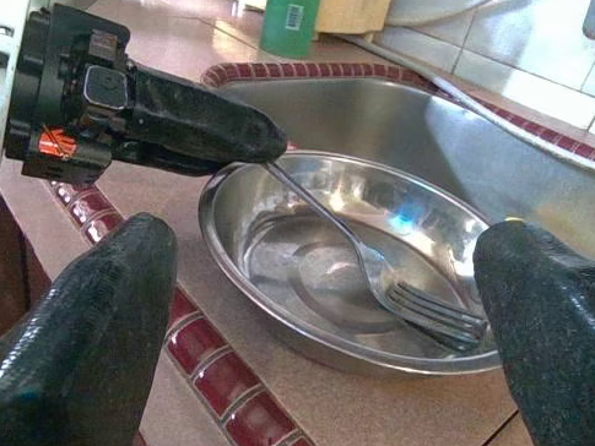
* **direct distance the fork at [387, 279]–the bowl at [434, 205]:** 0.060m
* **which farther the bowl at [434, 205] vs the fork at [387, 279]:** The bowl
* **depth to point [391, 330]:** 0.213m
